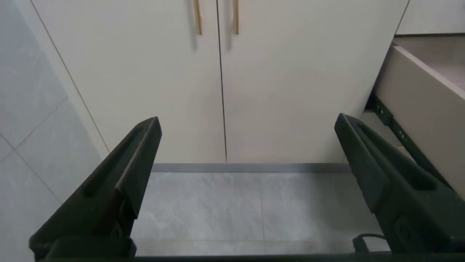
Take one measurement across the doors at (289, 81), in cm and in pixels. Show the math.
True span ≈ 39.0 cm
Edges: (223, 81), (374, 81)
Span in the image = 374 − 223 = 151 px
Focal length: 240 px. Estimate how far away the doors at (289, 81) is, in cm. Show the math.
Depth = focal length × true span / span in the image = 240 × 39.0 / 151 = 62.0 cm
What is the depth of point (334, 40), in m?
0.54
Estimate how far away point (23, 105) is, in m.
0.52
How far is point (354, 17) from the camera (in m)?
0.50
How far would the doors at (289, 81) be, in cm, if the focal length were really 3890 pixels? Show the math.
Depth = focal length × true span / span in the image = 3890 × 39.0 / 151 = 1004.7 cm
